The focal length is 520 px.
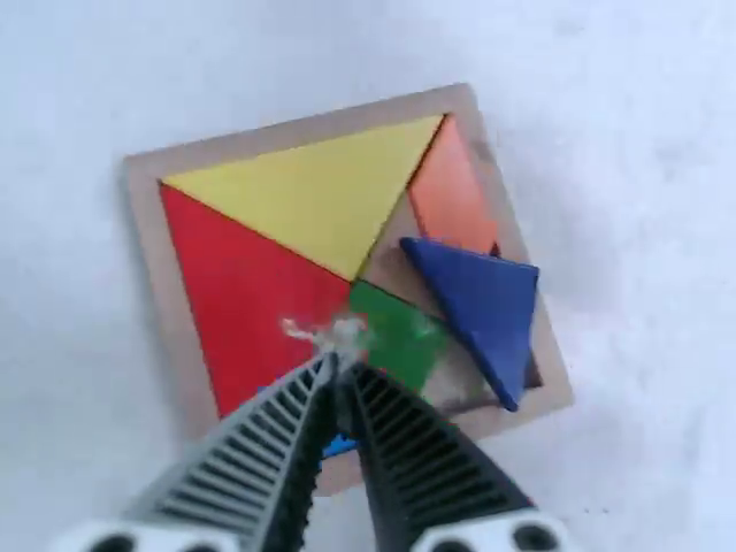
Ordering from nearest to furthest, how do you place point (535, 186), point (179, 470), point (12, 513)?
point (179, 470) → point (12, 513) → point (535, 186)

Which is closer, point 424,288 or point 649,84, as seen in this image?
point 424,288

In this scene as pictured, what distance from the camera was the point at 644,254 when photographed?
0.637 ft

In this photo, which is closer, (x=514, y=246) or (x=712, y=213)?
(x=514, y=246)

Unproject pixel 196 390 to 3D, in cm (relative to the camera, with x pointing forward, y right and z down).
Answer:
(15.3, -5.1, 3.3)

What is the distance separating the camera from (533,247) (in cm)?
18.7

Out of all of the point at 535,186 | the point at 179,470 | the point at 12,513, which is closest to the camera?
the point at 179,470

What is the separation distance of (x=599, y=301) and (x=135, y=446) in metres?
0.162

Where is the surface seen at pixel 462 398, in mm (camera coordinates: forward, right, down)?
(171, 31, 40)

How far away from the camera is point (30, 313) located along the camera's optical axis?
15.7 cm

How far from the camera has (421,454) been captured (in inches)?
3.77

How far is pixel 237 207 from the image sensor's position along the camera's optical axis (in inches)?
6.34

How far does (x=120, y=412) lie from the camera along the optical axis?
157 millimetres

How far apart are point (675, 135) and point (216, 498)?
208 millimetres

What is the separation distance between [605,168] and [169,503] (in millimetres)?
183

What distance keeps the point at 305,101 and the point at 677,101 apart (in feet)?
0.479

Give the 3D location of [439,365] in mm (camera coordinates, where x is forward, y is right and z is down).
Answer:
(171, 24, 29)

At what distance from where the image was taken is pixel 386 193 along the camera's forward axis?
6.63 inches

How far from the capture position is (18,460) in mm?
151

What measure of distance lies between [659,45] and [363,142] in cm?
13.2

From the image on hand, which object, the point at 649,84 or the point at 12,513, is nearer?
the point at 12,513

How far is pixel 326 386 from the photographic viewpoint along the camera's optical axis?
0.384 ft

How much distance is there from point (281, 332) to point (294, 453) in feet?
0.215
